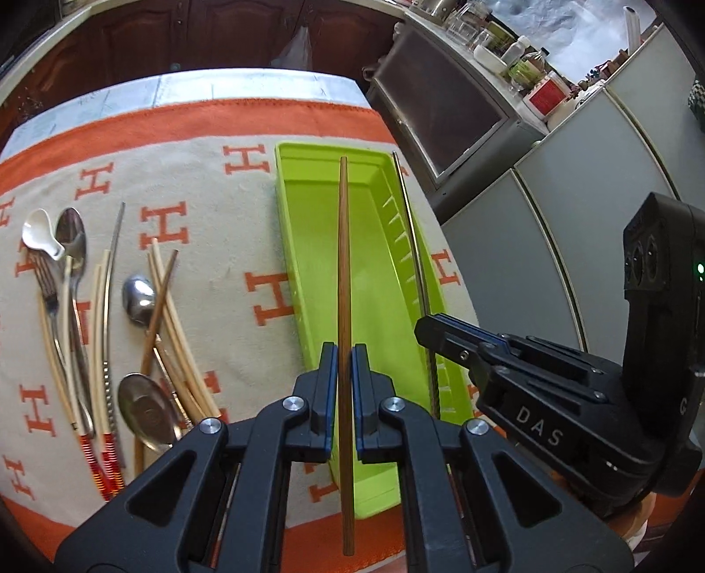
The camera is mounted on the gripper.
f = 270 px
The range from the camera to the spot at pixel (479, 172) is 62.5cm.
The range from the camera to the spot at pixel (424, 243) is 22.4cm.
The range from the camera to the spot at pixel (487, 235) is 61.2cm.
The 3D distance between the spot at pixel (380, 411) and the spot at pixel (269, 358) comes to 13.5cm.
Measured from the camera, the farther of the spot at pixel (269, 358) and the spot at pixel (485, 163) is the spot at pixel (485, 163).
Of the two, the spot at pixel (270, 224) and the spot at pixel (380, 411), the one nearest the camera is the spot at pixel (380, 411).
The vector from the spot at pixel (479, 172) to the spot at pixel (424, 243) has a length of 55.6cm.
